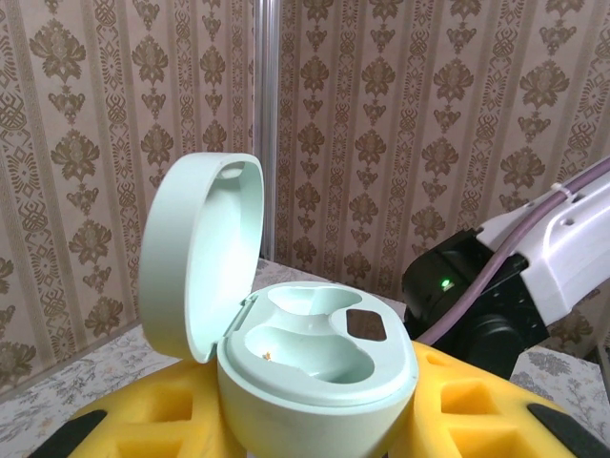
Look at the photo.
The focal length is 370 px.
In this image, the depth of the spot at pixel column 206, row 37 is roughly 0.68 m.
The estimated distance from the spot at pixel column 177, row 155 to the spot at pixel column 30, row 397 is 0.43 m.
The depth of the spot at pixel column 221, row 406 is 0.07 m.
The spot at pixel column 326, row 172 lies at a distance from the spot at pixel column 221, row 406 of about 0.78 m.
